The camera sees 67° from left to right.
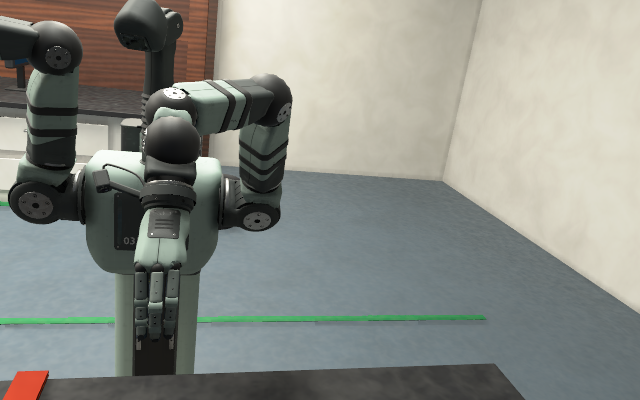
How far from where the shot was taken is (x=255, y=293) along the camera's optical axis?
9.298ft

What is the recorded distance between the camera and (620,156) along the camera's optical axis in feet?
11.378

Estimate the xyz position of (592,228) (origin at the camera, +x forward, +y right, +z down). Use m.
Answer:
(3.676, 2.057, 0.215)

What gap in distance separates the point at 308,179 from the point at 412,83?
1598 millimetres

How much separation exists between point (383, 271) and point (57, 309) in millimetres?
1969

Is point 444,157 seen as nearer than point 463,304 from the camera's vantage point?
No

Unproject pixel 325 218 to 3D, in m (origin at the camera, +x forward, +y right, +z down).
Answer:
(4.166, 0.047, 0.158)

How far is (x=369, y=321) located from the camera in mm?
2714

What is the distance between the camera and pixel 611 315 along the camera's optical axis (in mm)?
3177

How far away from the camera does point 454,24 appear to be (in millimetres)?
5317

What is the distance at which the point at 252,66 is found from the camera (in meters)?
4.999

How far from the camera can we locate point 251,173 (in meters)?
0.964

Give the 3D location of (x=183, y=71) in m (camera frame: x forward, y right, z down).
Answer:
(4.602, -1.290, -1.214)

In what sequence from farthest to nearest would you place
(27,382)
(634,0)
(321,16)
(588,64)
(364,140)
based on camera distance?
(364,140) → (321,16) → (588,64) → (634,0) → (27,382)

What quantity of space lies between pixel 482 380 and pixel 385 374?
210 millimetres

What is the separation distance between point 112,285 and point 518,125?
3.750 m

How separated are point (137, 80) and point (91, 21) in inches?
23.98

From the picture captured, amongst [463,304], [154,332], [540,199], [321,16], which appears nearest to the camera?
[154,332]

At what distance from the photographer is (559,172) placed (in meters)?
4.039

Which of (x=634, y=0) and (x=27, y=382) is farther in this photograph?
(x=634, y=0)

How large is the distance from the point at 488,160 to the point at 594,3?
5.648ft

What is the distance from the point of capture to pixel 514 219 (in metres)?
4.571

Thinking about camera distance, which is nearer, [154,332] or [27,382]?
[154,332]
